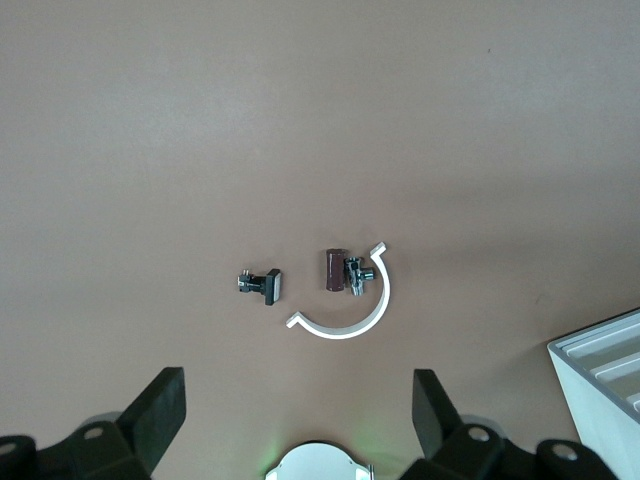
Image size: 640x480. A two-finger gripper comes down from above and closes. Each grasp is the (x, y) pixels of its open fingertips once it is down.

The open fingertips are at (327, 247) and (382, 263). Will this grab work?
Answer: No

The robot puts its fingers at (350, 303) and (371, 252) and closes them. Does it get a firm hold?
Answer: No

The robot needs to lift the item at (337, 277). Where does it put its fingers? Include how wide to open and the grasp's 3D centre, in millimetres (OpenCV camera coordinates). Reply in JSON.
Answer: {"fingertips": [[341, 296], [356, 247]], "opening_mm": 82, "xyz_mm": [40, 44, 603]}

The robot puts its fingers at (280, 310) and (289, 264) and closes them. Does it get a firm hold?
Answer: No

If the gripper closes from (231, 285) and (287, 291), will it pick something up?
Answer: Yes

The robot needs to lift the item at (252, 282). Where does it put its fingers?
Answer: [[260, 305], [269, 259]]

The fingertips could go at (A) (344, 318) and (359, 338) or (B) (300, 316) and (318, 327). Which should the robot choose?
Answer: A

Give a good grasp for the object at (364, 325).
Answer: [[365, 300], [376, 330]]

